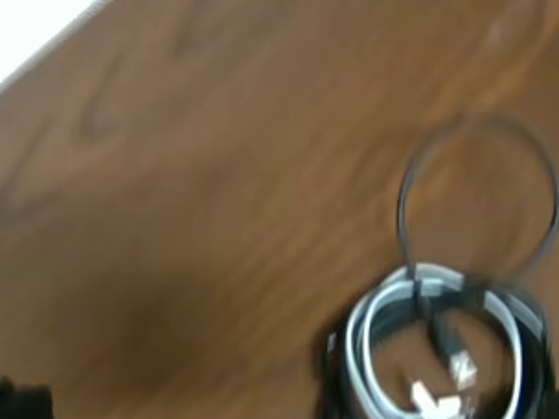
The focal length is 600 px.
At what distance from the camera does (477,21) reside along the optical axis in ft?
1.52

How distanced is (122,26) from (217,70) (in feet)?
0.35

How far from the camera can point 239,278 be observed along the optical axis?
0.40m

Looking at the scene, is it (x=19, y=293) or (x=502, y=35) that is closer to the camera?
(x=19, y=293)

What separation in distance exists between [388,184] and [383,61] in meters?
0.11

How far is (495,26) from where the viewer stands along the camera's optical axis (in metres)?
0.46

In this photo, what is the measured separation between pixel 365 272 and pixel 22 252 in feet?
0.80

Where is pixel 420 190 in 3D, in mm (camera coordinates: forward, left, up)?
(406, -96, 13)

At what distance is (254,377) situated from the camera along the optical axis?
36.6cm

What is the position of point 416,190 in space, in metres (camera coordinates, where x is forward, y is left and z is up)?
(0.406, -0.094, 0.013)

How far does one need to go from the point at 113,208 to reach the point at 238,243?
0.328 feet

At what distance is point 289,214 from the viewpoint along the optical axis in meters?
0.41

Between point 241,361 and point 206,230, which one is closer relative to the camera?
point 241,361

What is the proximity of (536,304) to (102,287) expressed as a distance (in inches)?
11.07

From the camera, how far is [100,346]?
0.39 metres

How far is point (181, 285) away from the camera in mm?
401

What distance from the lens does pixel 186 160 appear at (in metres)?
0.45

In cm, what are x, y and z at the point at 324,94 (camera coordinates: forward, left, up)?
(45.5, -3.5, 8.8)

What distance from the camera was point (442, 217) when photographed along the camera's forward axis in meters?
0.39

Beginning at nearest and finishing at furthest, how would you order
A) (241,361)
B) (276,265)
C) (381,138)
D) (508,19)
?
1. (241,361)
2. (276,265)
3. (381,138)
4. (508,19)

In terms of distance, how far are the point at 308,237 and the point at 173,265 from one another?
9.3cm

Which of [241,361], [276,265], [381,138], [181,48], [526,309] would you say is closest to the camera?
[526,309]

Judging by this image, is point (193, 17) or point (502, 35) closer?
point (502, 35)
